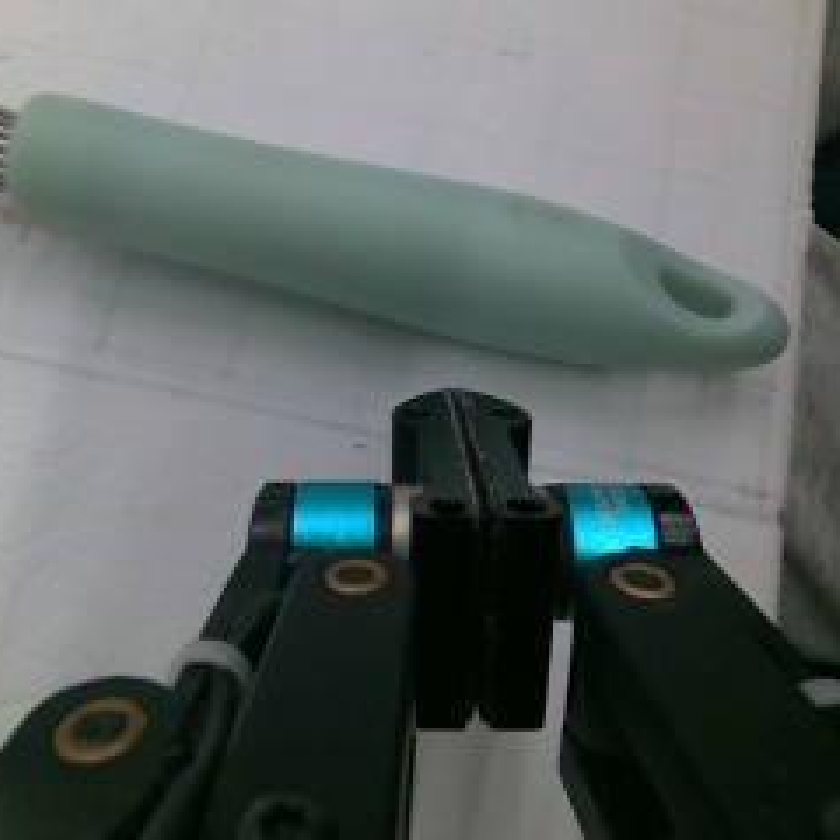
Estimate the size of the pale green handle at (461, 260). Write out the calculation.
Actual size ≈ 12.6 cm
Opposite edges: (8, 160), (787, 333)
Size in pixels = √((787 - 8)² + (333 - 160)²) = 798 px
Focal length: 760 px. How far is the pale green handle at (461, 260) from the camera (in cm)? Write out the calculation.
Depth = focal length × actual size / size in pixels = 760 × 12.6 / 798 = 12.0 cm
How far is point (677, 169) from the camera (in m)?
0.146
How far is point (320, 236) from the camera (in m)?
0.121
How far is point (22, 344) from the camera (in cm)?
13.6
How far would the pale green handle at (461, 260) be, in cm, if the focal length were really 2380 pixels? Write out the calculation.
Depth = focal length × actual size / size in pixels = 2380 × 12.6 / 798 = 37.6 cm
